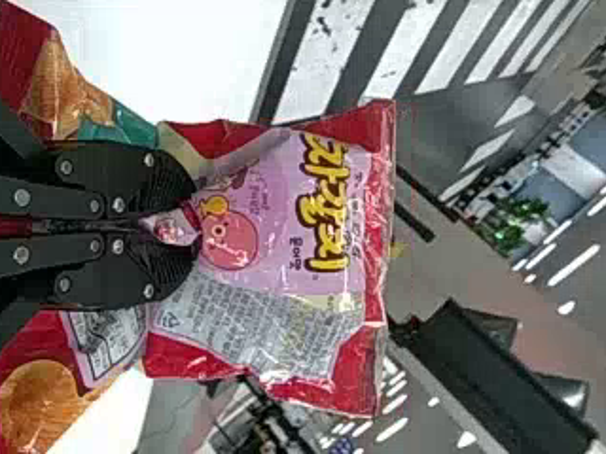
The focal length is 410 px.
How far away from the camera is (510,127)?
23.746 feet

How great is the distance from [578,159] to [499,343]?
1325.2cm

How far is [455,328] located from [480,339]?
10.1cm

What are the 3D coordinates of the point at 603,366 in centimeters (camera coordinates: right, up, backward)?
(195.3, -90.8, -253.7)

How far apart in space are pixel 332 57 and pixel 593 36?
5.748 meters

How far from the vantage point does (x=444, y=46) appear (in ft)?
9.078

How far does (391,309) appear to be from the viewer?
8.778ft

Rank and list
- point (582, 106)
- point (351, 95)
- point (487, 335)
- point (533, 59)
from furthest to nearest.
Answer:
point (582, 106) > point (533, 59) > point (351, 95) > point (487, 335)

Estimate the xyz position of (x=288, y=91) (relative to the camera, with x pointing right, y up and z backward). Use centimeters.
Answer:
(-6.4, 64.5, -195.4)

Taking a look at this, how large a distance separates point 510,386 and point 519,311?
1225 millimetres

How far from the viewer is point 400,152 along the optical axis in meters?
3.821

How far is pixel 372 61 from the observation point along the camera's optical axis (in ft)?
7.427

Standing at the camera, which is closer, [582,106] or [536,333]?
[536,333]

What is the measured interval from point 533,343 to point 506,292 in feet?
1.210

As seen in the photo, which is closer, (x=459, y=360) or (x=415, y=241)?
(x=459, y=360)

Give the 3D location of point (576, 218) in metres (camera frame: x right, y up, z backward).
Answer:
(8.176, 0.257, -11.711)

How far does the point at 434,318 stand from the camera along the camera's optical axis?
1.671 metres

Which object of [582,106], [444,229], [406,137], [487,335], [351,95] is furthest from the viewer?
[582,106]

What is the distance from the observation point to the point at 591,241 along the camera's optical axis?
7.897m

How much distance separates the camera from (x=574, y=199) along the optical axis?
12.403 metres

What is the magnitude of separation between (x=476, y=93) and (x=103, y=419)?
427.1 centimetres

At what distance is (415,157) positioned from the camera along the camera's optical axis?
4310 millimetres
